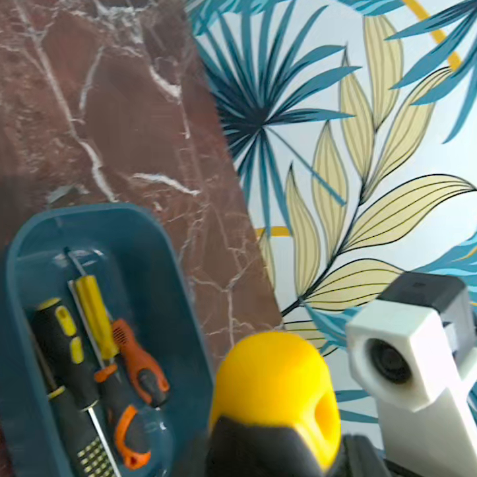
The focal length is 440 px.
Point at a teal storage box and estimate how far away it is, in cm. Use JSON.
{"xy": [117, 239], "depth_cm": 41.0}
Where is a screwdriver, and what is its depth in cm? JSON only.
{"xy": [55, 330], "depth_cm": 32.8}
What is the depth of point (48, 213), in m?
0.309
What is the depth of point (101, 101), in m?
0.499
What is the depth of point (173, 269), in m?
0.412
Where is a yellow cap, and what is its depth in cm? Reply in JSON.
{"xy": [275, 390], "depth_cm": 7.1}
